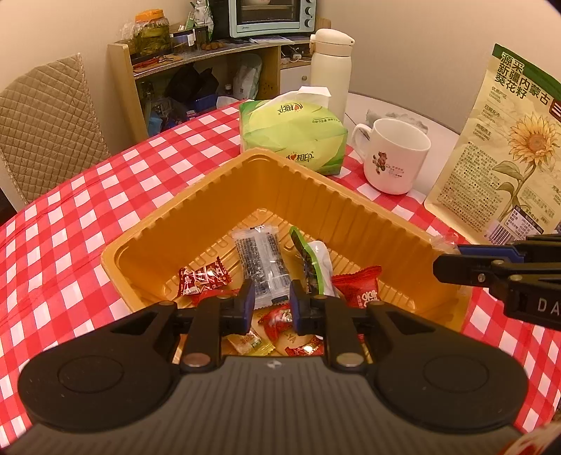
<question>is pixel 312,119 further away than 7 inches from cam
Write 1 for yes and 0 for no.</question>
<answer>1</answer>
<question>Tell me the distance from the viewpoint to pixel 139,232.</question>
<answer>8.4 inches</answer>
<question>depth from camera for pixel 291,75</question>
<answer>40.5 inches</answer>
